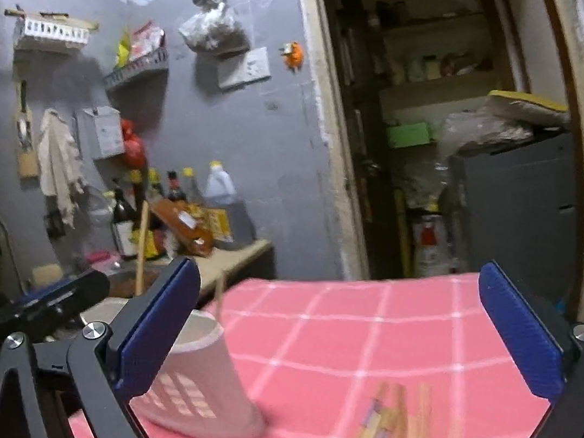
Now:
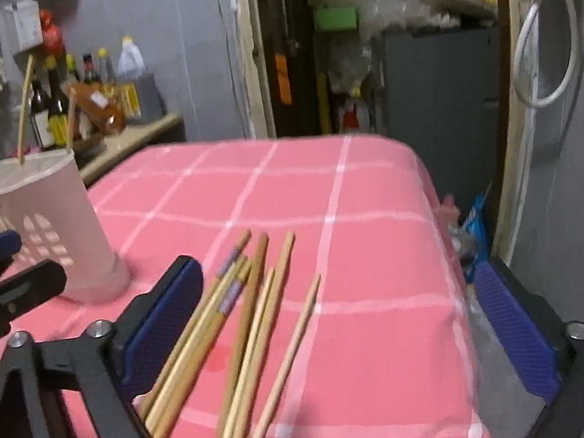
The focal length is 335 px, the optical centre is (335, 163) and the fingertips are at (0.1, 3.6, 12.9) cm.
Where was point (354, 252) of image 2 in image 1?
[485, 397]
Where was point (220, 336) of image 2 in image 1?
out of view
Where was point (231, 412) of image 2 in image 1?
out of view
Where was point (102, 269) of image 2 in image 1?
[242, 420]
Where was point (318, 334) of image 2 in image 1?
out of view
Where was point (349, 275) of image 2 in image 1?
[485, 418]
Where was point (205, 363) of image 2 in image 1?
out of view
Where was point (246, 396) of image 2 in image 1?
out of view
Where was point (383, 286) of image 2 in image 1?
[516, 425]
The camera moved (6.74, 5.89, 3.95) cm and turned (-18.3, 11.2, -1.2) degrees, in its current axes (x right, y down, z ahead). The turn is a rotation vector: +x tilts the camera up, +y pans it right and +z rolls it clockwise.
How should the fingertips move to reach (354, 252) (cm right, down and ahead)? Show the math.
In image 1: (485, 397)
Lens distortion: too large to triangulate
Estimated depth ~ 27.5 cm
Right of the camera ~ 1.6 cm
Down from the camera ~ 7.6 cm
From the fingertips = (right, down, depth) - fingertips = (1.6, 7.6, 27.5) - (0.1, 3.6, 12.9) = (1.5, 4.0, 14.6) cm
If I closed now, would that point be between the fingertips? no
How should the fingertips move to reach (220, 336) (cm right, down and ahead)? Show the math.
In image 1: out of view, so can't triangulate
Estimated depth ~ 20.2 cm
Right of the camera ~ -8.0 cm
Down from the camera ~ 12.1 cm
From the fingertips = (right, down, depth) - fingertips = (-8.0, 12.1, 20.2) - (0.1, 3.6, 12.9) = (-8.1, 8.5, 7.3) cm
If I closed now, would that point be between the fingertips? no
